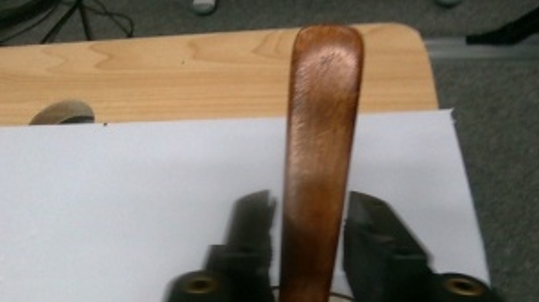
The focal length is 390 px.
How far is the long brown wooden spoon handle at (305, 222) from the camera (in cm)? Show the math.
Real size ≈ 1.1 cm
Endpoints: (283, 221), (338, 225)
Apparent size = √((338 − 283)² + (225 − 221)²) = 55 px
Distance = focal length × real size ÷ apparent size = 390 × 1.1 ÷ 55 = 7.8 cm
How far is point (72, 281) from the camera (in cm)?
19.2
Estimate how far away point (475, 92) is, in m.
1.044
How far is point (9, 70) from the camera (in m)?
0.304
